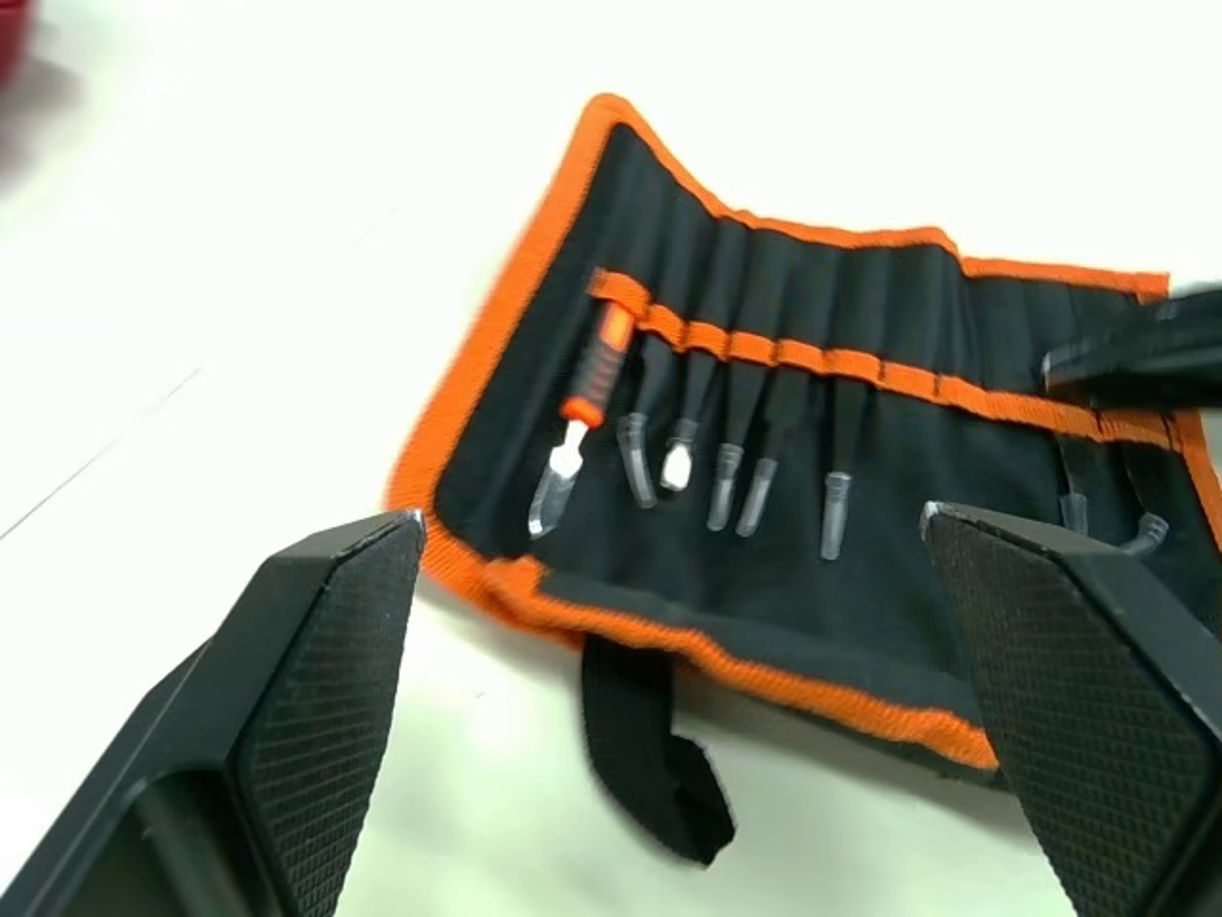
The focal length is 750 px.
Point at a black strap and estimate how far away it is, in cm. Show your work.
Position in the image: (650, 753)
Endpoints: (596, 771), (682, 737)
Apparent size = √((682 − 596)² + (771 − 737)²) = 92 px
Physical size ≈ 1.9 cm
Distance from the camera = focal length × physical size / apparent size = 750 × 1.9 / 92 = 15.5 cm
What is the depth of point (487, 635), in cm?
17.1
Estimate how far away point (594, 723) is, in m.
0.159
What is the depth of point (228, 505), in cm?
18.9
